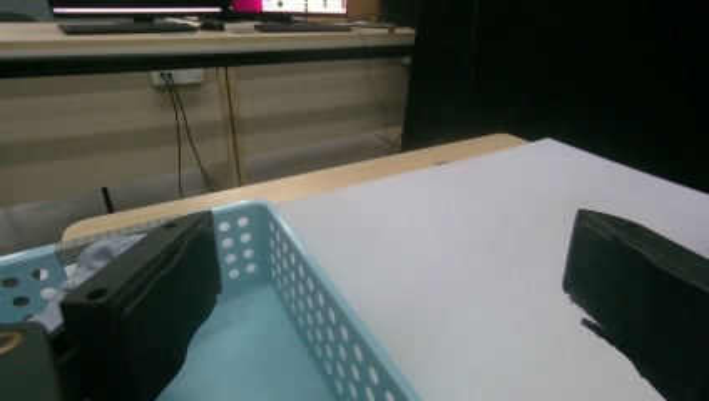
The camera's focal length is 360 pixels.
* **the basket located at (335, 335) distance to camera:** 8 inches
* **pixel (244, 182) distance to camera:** 64 inches
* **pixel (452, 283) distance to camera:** 14 inches
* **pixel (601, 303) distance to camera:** 3 inches
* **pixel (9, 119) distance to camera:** 42 inches
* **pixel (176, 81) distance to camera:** 50 inches
